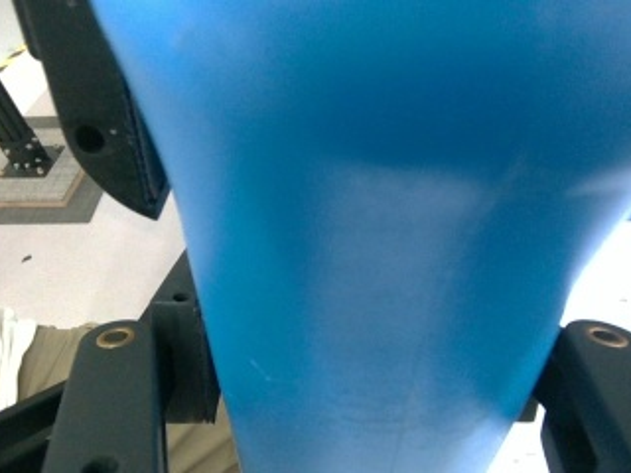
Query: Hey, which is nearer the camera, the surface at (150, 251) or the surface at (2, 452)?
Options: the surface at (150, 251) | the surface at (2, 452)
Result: the surface at (2, 452)
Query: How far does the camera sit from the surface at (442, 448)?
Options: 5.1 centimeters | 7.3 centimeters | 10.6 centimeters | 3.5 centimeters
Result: 7.3 centimeters
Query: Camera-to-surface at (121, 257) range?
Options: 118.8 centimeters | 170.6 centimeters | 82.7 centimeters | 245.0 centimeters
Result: 118.8 centimeters
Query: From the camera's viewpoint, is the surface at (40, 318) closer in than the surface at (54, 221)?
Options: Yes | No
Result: Yes
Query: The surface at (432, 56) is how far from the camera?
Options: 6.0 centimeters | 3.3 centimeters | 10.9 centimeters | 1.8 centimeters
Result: 3.3 centimeters
